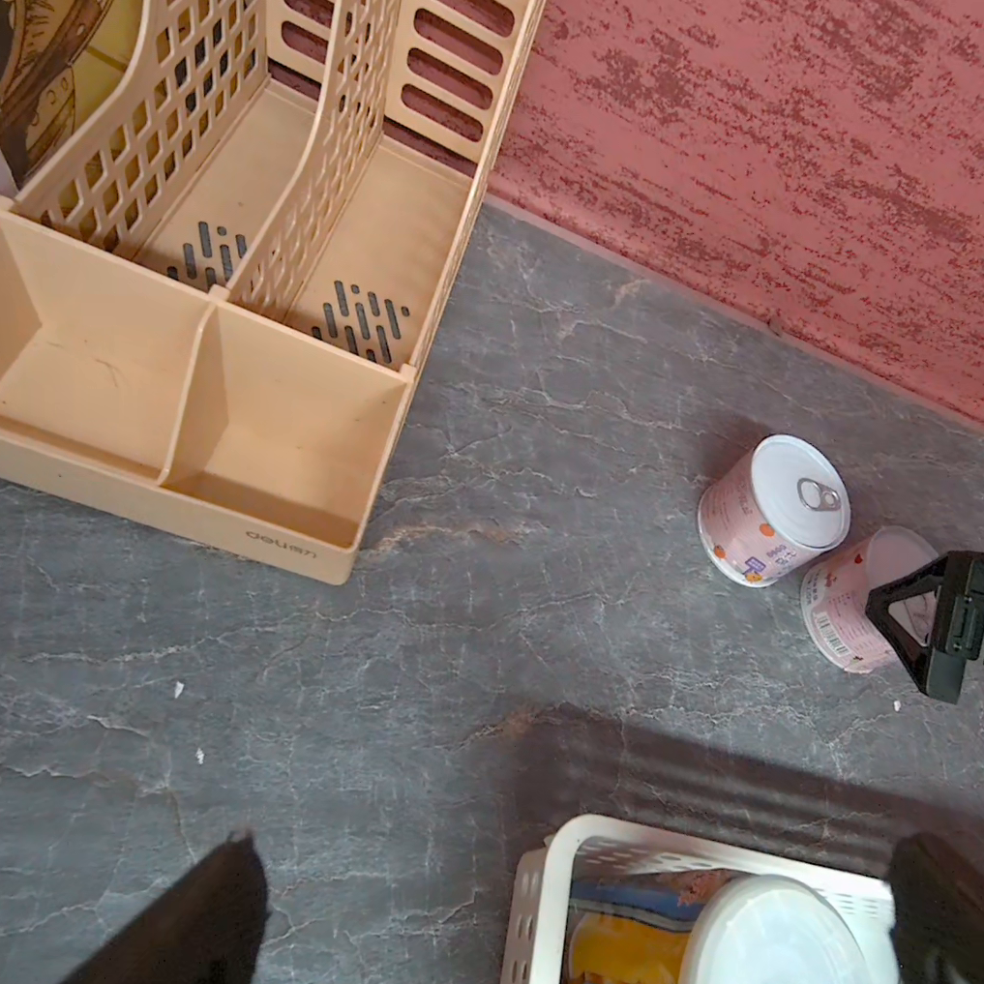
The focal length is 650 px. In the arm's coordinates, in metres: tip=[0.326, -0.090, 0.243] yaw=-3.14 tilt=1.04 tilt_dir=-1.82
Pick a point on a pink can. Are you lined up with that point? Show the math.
Pink can: pixel (773, 511)
Spot straight below the gripper: (361, 891)
Offset right in the picture ≈ 0.202 m
Offset up in the picture ≈ 0.187 m
Picture right, in the arm's axes = (cos(yaw), sin(yaw)) = (cos(-3.14), sin(-3.14)) = (-1.000, -0.002)
Picture up, in the arm's axes = (-sin(yaw), cos(yaw)) = (0.002, -1.000)
Move = offset right * picture right + offset up * picture up = 0.202 * (-1.000, -0.002) + 0.187 * (0.002, -1.000) = (-0.202, -0.187) m
New position = tip + move = (0.326, -0.090) + (-0.202, -0.187) = (0.124, -0.277) m
Length of the move = sqrt((-0.202)^2 + (-0.187)^2) = 0.275 m
Lined up (within 0.02 m)? 0.275 >= 0.02, so no
